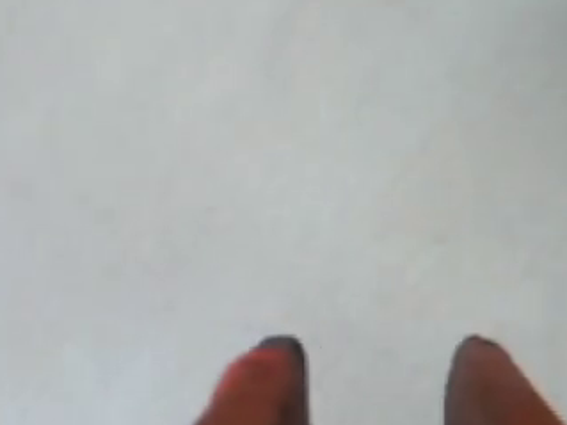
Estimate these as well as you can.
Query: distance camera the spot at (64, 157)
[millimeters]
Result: 216 mm
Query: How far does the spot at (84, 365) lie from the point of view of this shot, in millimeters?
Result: 219 mm
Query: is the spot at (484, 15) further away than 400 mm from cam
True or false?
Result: False
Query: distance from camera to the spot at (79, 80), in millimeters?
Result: 214 mm
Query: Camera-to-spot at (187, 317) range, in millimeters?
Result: 211 mm
